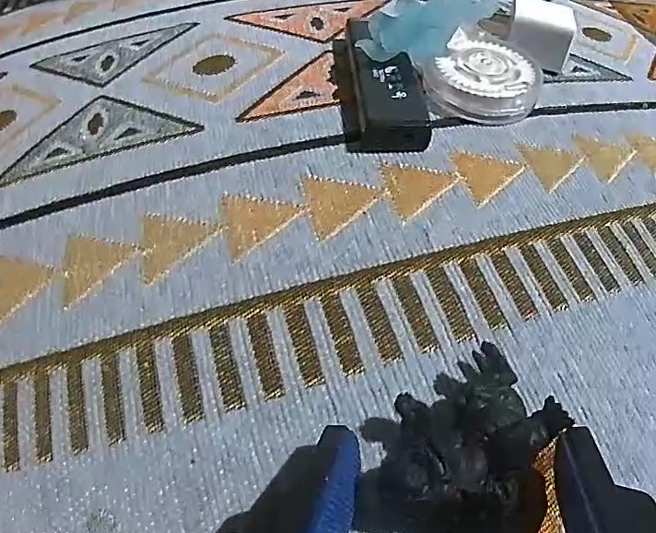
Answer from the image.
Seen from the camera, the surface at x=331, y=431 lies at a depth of 11.7 cm.
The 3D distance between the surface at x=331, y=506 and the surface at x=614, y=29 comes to 29.4 cm.
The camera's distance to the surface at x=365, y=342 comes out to 14.5 cm.
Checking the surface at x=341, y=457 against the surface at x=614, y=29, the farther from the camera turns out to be the surface at x=614, y=29.
